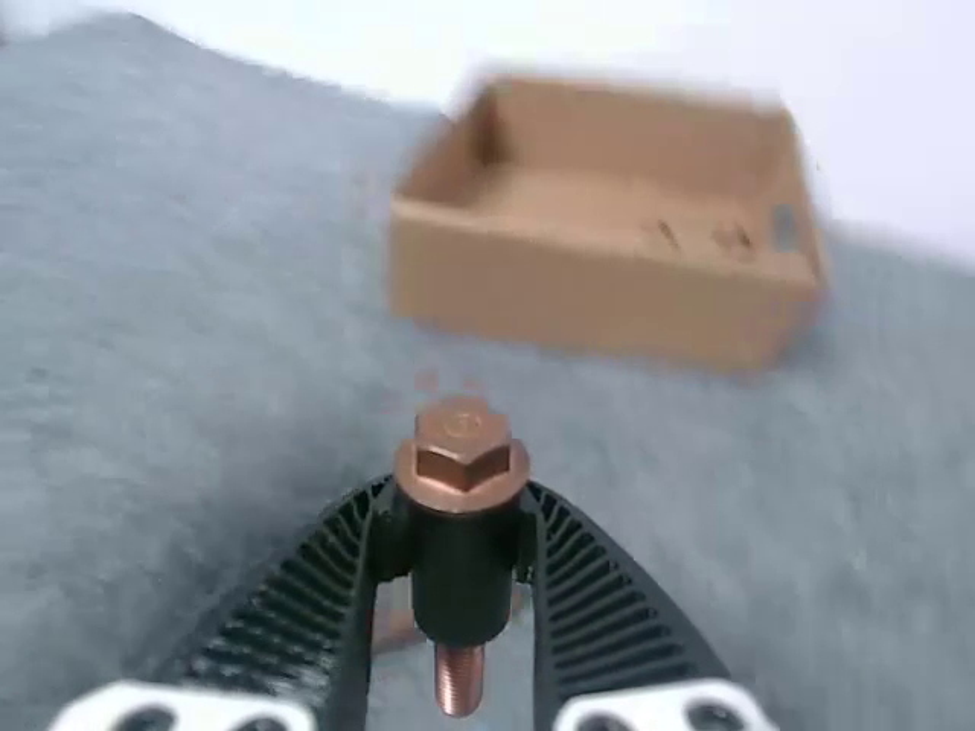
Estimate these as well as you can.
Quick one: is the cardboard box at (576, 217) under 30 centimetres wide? yes
